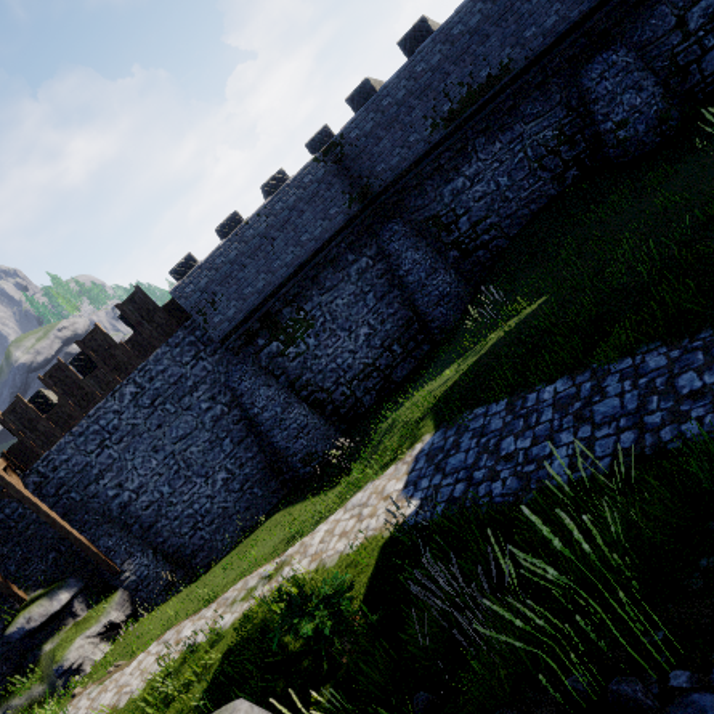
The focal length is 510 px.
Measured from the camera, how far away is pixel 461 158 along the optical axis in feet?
63.0

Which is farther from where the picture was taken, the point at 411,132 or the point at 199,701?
the point at 411,132

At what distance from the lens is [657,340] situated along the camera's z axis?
8468 mm

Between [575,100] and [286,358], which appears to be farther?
[286,358]

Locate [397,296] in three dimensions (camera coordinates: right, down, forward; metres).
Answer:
(1.61, -2.50, 21.80)

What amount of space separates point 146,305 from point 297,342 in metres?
5.96

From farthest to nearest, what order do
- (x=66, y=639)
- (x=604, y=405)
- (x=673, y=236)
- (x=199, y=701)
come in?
(x=66, y=639), (x=673, y=236), (x=199, y=701), (x=604, y=405)

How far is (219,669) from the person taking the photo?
29.6ft

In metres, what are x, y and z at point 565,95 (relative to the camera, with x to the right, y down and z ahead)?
(6.50, -8.19, 17.26)

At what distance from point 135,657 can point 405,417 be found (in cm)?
982

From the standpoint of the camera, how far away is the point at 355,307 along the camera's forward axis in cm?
2138

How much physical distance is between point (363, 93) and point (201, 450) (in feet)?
54.0

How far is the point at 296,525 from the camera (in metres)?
14.4

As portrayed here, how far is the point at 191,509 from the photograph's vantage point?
20.3 meters

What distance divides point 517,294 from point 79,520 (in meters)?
17.8

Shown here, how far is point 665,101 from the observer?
51.9ft

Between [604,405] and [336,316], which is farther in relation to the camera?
[336,316]

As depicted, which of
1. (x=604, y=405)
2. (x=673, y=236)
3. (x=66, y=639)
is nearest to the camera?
(x=604, y=405)

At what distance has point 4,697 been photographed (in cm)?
1690

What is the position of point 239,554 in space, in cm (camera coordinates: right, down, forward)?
(-397, 666, 1668)

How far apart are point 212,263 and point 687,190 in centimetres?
1459

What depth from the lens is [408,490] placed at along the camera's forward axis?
990 cm

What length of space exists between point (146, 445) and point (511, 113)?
697 inches
